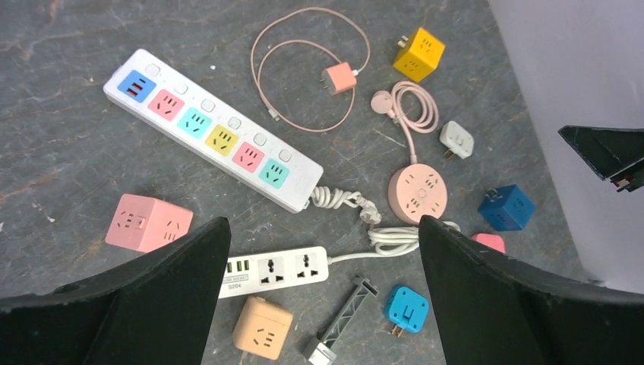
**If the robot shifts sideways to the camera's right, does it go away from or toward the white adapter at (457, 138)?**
toward

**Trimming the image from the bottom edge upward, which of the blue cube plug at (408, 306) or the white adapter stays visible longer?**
the white adapter

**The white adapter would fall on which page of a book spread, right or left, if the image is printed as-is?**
right

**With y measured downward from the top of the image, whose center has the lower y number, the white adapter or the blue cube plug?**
the white adapter

